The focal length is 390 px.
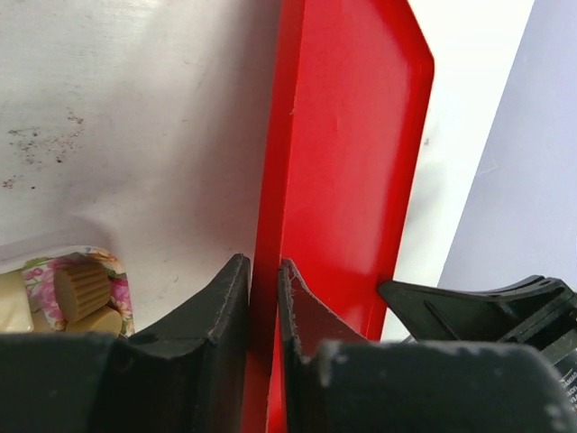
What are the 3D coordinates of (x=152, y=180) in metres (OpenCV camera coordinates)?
(-0.064, -0.017, 0.181)

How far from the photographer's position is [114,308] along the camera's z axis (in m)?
0.174

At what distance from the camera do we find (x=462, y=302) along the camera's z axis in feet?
0.924

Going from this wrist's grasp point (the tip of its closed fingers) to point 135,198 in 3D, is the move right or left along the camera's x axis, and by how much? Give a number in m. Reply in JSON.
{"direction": "left", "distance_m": 0.061}

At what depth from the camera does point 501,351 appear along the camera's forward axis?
0.033 m

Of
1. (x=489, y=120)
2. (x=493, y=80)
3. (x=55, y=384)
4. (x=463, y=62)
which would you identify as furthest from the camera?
(x=489, y=120)

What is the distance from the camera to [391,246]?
321 millimetres

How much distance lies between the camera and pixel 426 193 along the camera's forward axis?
436 mm

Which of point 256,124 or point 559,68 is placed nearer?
point 256,124

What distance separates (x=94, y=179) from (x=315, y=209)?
100mm

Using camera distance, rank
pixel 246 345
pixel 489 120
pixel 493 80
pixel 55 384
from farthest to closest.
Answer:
1. pixel 489 120
2. pixel 493 80
3. pixel 246 345
4. pixel 55 384

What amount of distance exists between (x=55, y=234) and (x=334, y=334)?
0.432 feet

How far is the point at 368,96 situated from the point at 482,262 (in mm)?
460

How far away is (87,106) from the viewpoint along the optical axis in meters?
0.147

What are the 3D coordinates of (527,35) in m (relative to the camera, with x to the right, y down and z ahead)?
(0.295, -0.223, 0.487)

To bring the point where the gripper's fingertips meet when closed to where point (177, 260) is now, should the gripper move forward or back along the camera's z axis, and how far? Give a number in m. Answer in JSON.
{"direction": "forward", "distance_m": 0.060}

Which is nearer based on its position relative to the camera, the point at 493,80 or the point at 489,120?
the point at 493,80

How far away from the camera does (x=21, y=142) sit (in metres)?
0.135

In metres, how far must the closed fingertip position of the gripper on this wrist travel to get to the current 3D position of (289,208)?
0.031

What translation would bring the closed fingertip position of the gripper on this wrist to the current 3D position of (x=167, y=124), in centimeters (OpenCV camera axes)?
(-4.5, -6.0, 2.6)

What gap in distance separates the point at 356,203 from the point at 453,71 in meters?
0.211

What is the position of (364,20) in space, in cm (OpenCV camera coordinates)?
(4.2, -10.9, 21.8)

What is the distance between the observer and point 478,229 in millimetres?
588

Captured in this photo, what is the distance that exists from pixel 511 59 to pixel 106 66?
0.480 metres

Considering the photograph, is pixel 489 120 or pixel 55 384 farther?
pixel 489 120

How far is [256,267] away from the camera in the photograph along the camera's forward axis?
129 mm

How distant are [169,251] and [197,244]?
0.018 meters
